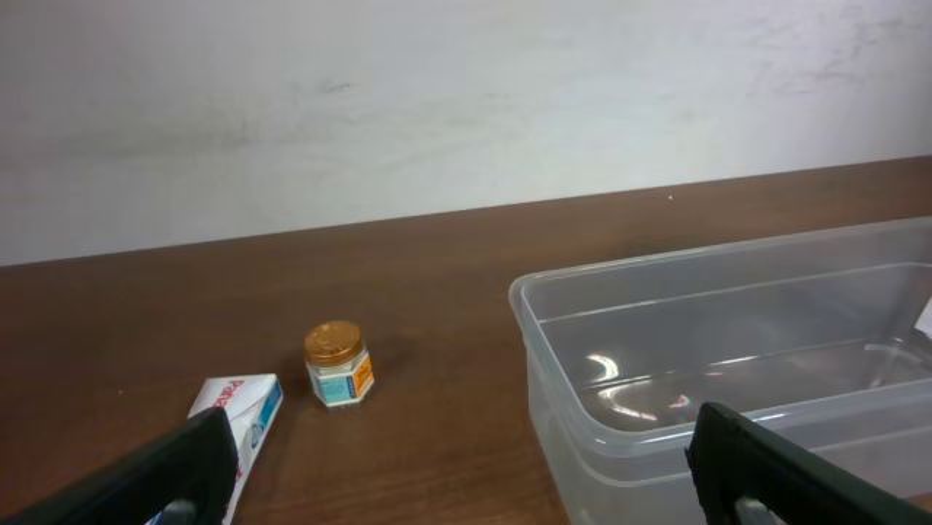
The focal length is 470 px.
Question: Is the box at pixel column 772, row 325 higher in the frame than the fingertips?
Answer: Yep.

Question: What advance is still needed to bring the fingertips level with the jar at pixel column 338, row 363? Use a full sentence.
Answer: Moving straight along its axis, the tool tip reaches the level of the jar at pixel column 338, row 363 after 18.5 cm.

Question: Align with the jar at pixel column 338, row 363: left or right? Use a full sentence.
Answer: Relative to the gripper, the jar at pixel column 338, row 363 is on the left.

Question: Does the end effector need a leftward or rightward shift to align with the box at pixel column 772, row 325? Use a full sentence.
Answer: To center on the box at pixel column 772, row 325, the arm must translate right.

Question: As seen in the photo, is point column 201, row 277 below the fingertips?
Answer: Nope.

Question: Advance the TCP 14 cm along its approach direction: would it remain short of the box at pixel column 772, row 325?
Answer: Yep.

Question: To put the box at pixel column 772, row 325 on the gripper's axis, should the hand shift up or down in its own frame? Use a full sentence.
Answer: In the gripper's frame, the vertical direction toward the box at pixel column 772, row 325 is down.

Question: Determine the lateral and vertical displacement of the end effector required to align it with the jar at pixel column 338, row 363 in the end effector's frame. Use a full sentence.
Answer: To line the gripper up with the jar at pixel column 338, row 363 in its own frame, it should move 8.7 cm left and 12.8 cm down.

